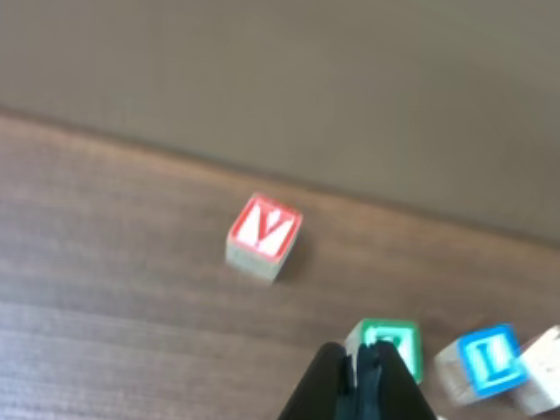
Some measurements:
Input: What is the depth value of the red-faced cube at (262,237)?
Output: Estimated at 0.283 m.
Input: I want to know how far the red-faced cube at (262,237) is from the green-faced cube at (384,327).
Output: It's about 0.078 m.
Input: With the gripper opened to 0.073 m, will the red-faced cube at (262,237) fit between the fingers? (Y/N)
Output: Y.
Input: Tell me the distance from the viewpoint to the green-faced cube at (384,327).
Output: About 0.272 m.
